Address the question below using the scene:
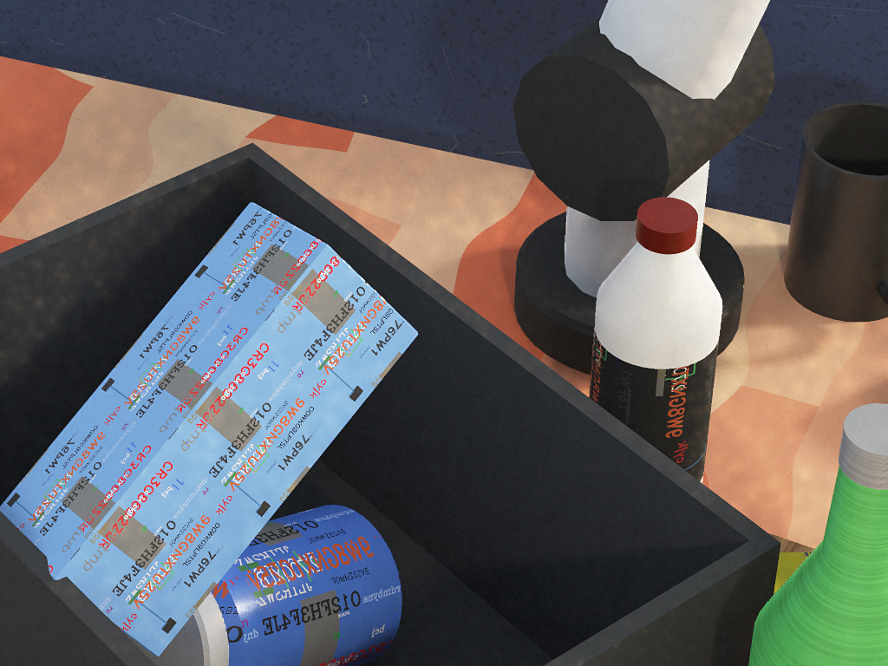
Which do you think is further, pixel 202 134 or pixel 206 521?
pixel 202 134

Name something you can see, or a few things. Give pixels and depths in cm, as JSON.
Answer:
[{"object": "bottle", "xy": [660, 336], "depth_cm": 130.3}]

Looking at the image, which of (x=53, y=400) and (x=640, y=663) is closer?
(x=640, y=663)

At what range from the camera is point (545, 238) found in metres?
1.518

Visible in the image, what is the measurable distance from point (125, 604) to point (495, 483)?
8.94 inches

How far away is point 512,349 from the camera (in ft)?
4.018

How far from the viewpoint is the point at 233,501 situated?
113.7 cm

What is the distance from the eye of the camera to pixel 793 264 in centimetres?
152.5

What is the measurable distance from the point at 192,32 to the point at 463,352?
0.651 metres

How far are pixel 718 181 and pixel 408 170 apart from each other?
0.815ft

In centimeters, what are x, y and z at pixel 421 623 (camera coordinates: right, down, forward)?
(-1.1, 14.6, 131.7)

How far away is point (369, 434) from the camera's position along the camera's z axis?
135.6cm

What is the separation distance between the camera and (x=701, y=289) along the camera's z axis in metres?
1.307

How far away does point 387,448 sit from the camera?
1.348 m

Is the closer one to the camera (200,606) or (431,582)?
(200,606)

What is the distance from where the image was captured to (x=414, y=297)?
126.6 cm

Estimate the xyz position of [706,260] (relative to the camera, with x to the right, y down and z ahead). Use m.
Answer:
(0.150, -0.042, 1.505)

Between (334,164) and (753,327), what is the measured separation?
0.291m
